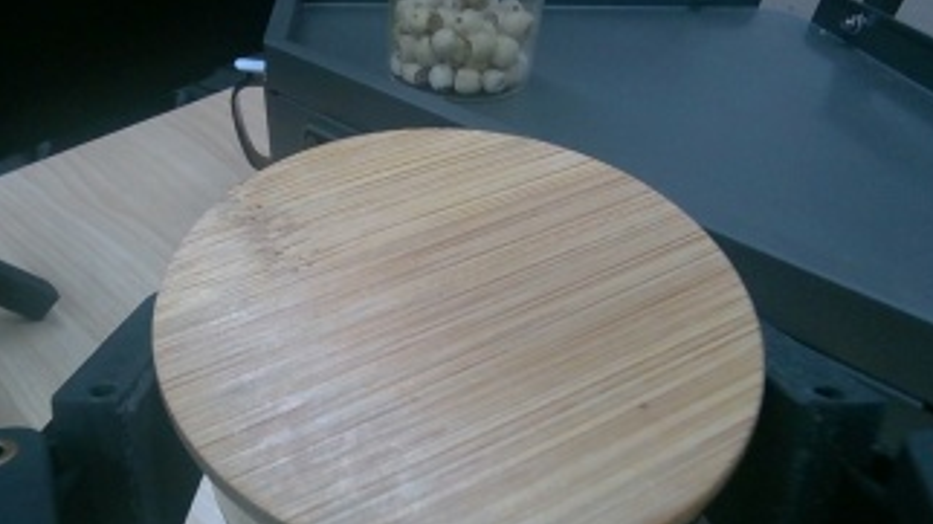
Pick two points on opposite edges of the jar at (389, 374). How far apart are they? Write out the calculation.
Physical span ≈ 6.4 cm
Opposite edges: (157, 374), (763, 374)
Span in pixels = 763 - 157 = 606 px
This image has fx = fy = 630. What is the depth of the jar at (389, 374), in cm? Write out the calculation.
Distance = focal length · physical span / span in pixels = 630 · 6.4 / 606 = 6.7 cm
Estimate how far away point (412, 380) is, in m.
0.066
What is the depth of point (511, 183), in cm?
9.1
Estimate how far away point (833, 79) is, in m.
0.267
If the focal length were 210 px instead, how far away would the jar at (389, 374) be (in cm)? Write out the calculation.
Distance = focal length · physical span / span in pixels = 210 · 6.4 / 606 = 2.2 cm
